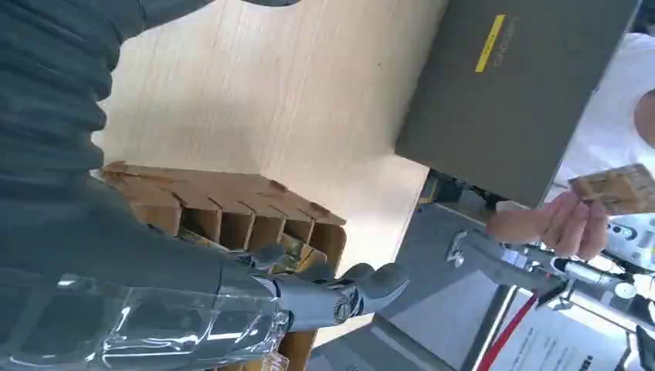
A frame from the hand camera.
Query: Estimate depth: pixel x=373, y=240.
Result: 62.1 centimeters.
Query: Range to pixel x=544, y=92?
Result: 36.6 centimeters.
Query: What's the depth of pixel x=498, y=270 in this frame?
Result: 294.8 centimeters.
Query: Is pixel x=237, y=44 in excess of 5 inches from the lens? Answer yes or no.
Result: Yes.
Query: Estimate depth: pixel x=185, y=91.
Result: 28.7 centimeters.
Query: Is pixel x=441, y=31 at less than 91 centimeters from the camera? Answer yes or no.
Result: Yes.
